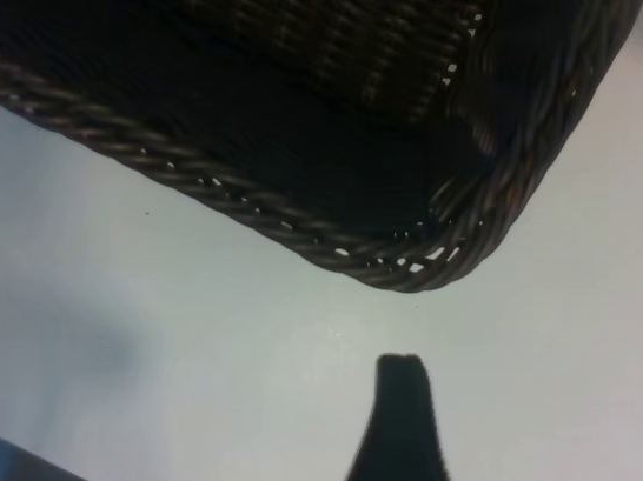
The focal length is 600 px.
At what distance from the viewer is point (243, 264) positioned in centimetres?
29.9

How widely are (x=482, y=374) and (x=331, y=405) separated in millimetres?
74

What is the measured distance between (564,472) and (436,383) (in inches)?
2.73

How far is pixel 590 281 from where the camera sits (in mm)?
274

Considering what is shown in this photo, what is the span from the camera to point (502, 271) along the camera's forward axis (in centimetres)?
27.9

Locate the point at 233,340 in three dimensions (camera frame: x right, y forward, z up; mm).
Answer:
(-44, 306, -50)

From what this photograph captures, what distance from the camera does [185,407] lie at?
1.032 feet

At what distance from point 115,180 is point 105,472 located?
0.155 meters

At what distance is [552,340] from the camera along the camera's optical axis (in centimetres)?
28.1

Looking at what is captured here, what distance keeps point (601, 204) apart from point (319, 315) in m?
0.137

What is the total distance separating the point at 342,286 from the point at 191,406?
101 mm

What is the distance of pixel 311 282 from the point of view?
0.295m

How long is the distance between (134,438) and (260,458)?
68mm

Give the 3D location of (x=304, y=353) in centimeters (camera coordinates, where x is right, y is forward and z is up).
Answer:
(-0.8, 30.1, -5.6)

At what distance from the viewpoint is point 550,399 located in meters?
0.285

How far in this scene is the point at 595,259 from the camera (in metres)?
0.272

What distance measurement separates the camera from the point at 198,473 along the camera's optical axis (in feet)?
1.043

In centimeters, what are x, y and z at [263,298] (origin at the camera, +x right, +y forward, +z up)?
(-2.9, 30.0, -2.9)
